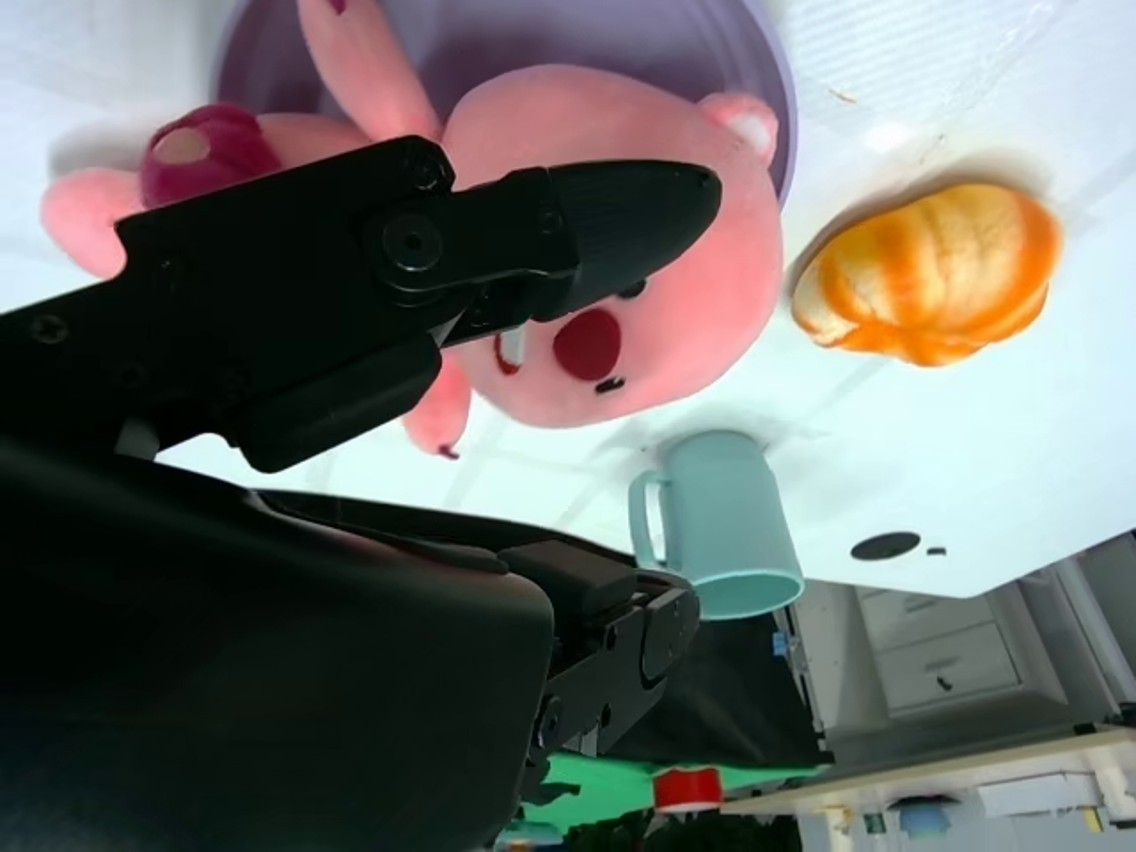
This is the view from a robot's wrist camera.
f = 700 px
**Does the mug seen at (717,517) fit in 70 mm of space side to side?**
No

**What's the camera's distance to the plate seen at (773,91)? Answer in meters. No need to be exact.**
0.22

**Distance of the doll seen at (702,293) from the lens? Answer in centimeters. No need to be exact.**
20

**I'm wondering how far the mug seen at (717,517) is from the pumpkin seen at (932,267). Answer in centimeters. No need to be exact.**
18

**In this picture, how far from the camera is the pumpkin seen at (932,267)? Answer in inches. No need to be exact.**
11

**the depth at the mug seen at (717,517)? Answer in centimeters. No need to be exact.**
40

